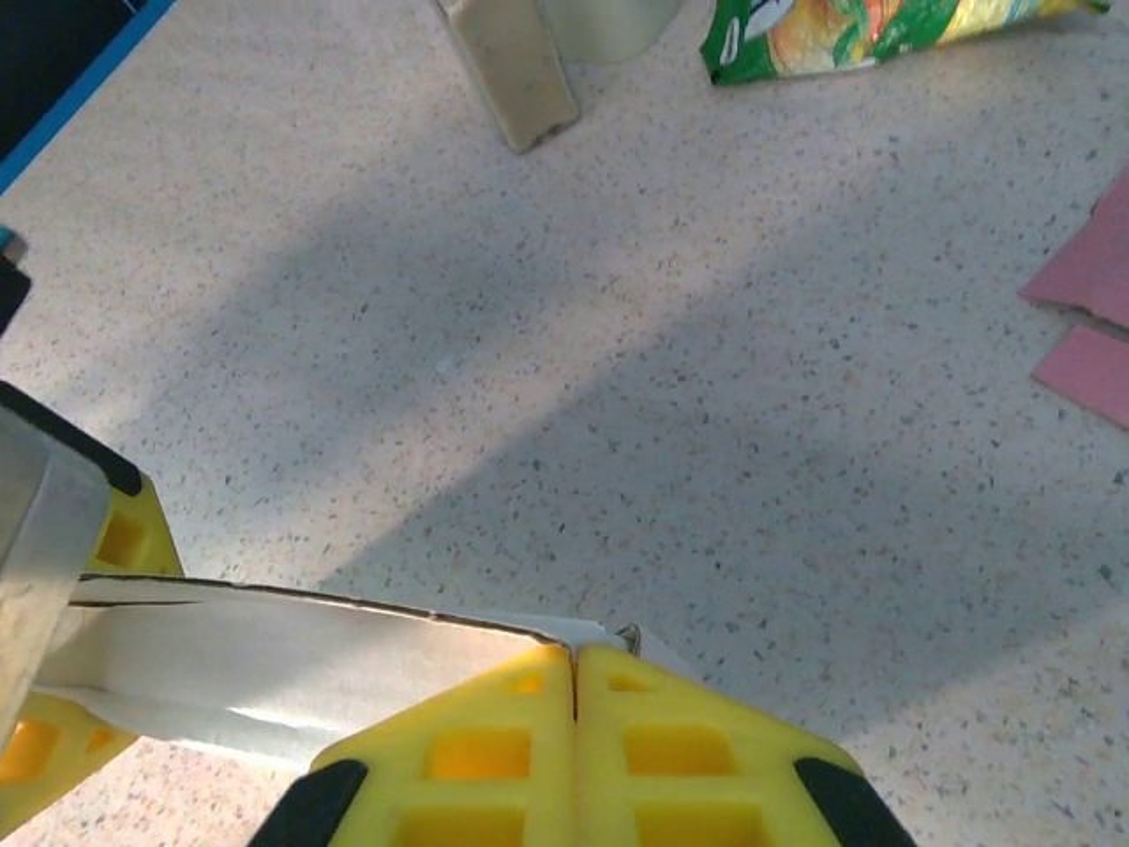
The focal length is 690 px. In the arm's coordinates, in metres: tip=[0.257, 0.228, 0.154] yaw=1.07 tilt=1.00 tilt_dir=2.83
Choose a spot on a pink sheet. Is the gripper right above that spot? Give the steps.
Pink sheet: pixel (1084, 369)
Where the gripper would land: (710, 757)
Offset right in the picture ≈ 0.136 m
Offset up in the picture ≈ 0.112 m
Picture right, in the arm's axes = (cos(yaw), sin(yaw)) = (cos(1.07), sin(1.07)) = (0.480, 0.877)
Picture up, in the arm's axes = (-sin(yaw), cos(yaw)) = (-0.877, 0.480)
Move = offset right · picture right + offset up · picture up = 0.136 · (0.480, 0.877) + 0.112 · (-0.877, 0.480) = (-0.033, 0.173) m
Goal = tip + move = (0.257, 0.228) + (-0.033, 0.173) = (0.224, 0.401) m
Length of the move = √((-0.033)² + 0.173²) = 0.176 m
Lined up (within 0.02 m)? 0.176 ≥ 0.02, so no
